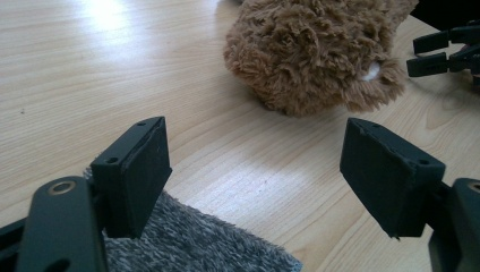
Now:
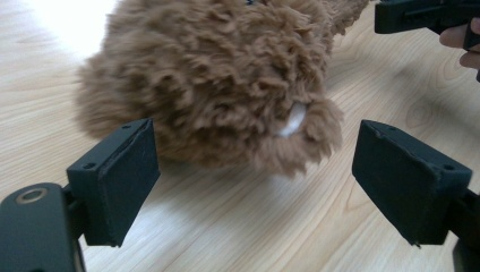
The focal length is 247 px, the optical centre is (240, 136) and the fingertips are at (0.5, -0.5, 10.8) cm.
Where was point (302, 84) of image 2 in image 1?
[380, 46]
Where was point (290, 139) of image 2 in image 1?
[371, 82]
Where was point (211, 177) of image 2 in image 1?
[295, 125]
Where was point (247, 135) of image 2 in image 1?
[343, 76]
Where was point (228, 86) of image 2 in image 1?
[338, 40]
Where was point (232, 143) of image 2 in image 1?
[331, 83]
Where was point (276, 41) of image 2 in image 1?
[369, 14]
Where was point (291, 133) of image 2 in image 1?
[371, 79]
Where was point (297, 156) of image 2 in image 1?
[376, 92]
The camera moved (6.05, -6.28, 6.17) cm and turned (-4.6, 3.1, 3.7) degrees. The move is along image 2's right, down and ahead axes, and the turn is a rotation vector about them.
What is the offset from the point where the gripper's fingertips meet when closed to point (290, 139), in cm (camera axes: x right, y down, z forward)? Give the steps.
Same point in image 1: (371, 82)
Lens distortion: small
With the camera's turn undone = (371, 82) rotated by (4.6, -3.1, -3.7) degrees = (353, 55)
Parallax in y = 55 - 139 = -84 px
Pixels from centre = 55 - 136 = -81 px
Depth = (focal length * move down - pixels from centre * move ahead) / parallax = (247 * (-6.28) - (-81) * 6.17) / (-84) = (-1551.16 - (-499.77)) / (-84) = -1051.39 / (-84) = 12.5 cm
Right of the camera = (x - centre x) * depth / focal length = (290 - 240) * 12.5 / 247 = 2.5 cm
Down from the camera = (y - centre y) * depth / focal length = (139 - 136) * 12.5 / 247 = 0.2 cm
From the fingertips = (right, down, depth) - fingertips = (2.5, 0.2, 12.5) - (0.5, -0.5, 10.8) = (2.0, 0.7, 1.7) cm
Between the fingers? maybe
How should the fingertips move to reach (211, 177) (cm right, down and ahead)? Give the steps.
Same point in image 1: (295, 125)
Lens distortion: small
With the camera's turn undone = (295, 125) rotated by (4.6, -3.1, -3.7) degrees = (280, 102)
Parallax in y = 102 - 177 = -75 px
Pixels from centre = 102 - 136 = -34 px
Depth = (focal length * move down - pixels from centre * move ahead) / parallax = (247 * (-6.28) - (-34) * 6.17) / (-75) = (-1551.16 - (-209.78)) / (-75) = -1341.38 / (-75) = 17.9 cm
Right of the camera = (x - centre x) * depth / focal length = (211 - 240) * 17.9 / 247 = -2.1 cm
Down from the camera = (y - centre y) * depth / focal length = (177 - 136) * 17.9 / 247 = 3.0 cm
From the fingertips = (right, down, depth) - fingertips = (-2.1, 3.0, 17.9) - (0.5, -0.5, 10.8) = (-2.6, 3.5, 7.1) cm
Between the fingers? no
